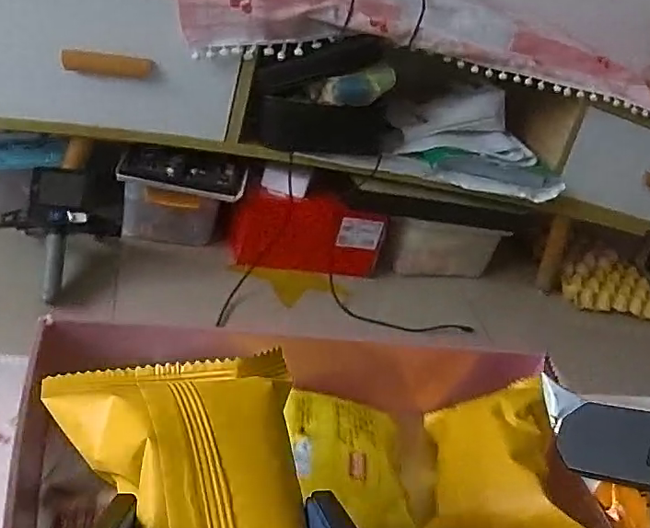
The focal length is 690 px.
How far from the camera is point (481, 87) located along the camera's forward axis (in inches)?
41.47

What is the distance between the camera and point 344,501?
9.36 inches

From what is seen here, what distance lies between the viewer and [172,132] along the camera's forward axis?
2.980 ft

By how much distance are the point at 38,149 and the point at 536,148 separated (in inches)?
30.79

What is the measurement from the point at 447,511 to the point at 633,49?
1.287m

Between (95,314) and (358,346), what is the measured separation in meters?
0.636

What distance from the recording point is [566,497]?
24.2 centimetres

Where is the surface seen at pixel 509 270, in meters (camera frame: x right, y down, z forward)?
(0.351, 0.008, 1.278)

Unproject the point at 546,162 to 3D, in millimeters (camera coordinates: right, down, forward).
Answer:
(366, -172, 1088)

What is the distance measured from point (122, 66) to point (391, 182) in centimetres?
42.1

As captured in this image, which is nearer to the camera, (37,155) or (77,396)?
(77,396)

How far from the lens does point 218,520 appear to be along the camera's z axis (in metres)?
0.125

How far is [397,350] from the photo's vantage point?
31.2 cm

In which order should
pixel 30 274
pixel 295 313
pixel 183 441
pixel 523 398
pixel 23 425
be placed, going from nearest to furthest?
pixel 183 441 → pixel 23 425 → pixel 523 398 → pixel 30 274 → pixel 295 313

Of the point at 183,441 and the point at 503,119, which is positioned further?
the point at 503,119

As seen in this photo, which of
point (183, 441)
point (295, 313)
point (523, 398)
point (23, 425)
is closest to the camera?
point (183, 441)

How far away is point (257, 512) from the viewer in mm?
128

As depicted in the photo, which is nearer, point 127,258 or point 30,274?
point 30,274

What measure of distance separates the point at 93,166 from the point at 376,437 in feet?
2.546

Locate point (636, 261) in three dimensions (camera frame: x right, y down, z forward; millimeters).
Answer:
(722, -21, 1477)

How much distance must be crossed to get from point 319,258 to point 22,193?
45.7 centimetres

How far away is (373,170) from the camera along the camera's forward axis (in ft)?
3.227

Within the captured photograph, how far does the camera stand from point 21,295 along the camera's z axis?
0.841m
